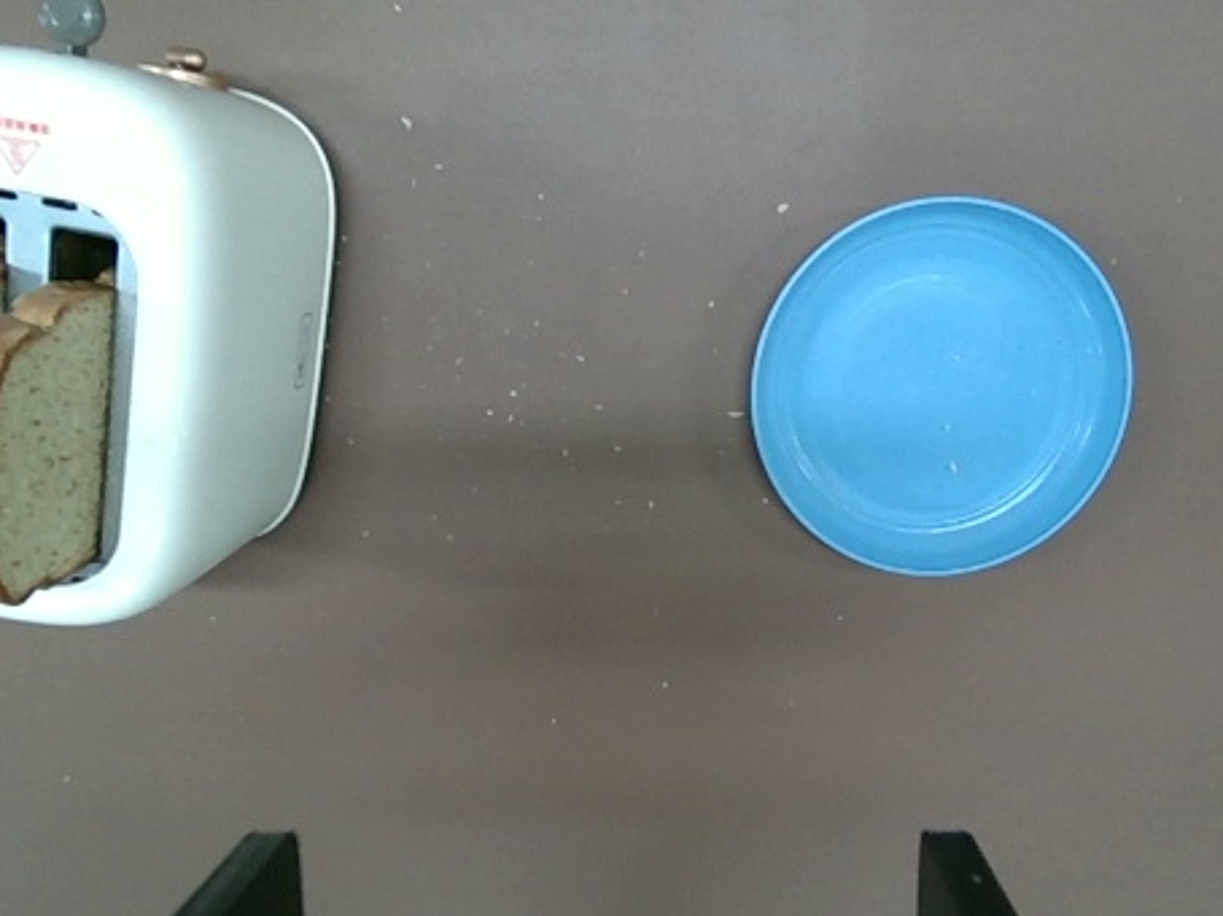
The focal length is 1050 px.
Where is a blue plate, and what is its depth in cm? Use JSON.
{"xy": [944, 359], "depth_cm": 55.5}
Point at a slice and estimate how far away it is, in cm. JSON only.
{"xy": [20, 418], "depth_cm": 34.5}
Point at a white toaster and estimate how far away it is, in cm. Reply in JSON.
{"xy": [152, 176], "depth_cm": 38.0}
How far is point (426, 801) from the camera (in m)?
0.617
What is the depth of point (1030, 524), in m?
0.567
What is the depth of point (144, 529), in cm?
40.9
